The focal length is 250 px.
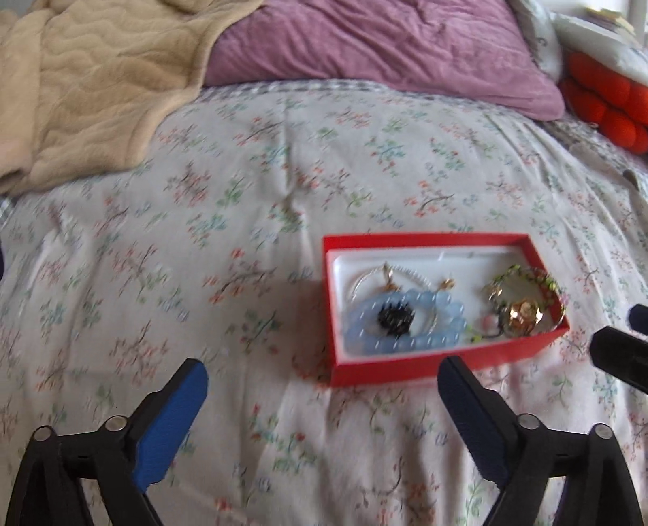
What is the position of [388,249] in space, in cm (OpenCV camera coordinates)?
(4.8, -1.6, 21.6)

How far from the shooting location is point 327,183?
0.986ft

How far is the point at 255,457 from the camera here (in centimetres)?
15.9

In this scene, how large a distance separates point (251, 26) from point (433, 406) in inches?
24.89

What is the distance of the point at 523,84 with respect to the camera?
17.53 inches

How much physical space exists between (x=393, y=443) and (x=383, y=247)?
14.0cm

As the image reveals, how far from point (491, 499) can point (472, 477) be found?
2.7cm

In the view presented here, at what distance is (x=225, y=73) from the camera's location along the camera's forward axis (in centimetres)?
44.7

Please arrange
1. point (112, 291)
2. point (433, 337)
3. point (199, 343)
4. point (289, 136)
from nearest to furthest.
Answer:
point (433, 337)
point (199, 343)
point (112, 291)
point (289, 136)

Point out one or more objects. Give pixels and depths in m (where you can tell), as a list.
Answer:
- gold ornament (523, 314): 0.182 m
- red box (405, 366): 0.166 m
- floral bedspread (243, 182): 0.305 m
- orange cushion (608, 105)
- beige blanket (89, 81)
- blue bead bracelet (405, 344)

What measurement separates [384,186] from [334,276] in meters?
0.151

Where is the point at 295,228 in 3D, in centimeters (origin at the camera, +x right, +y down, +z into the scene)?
(-2.7, -4.1, 27.6)

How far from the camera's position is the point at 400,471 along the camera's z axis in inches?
6.26

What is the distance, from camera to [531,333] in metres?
0.183

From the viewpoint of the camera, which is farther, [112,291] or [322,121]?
[322,121]

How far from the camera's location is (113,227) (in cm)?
29.3

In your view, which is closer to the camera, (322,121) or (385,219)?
(385,219)

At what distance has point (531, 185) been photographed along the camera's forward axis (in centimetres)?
31.7
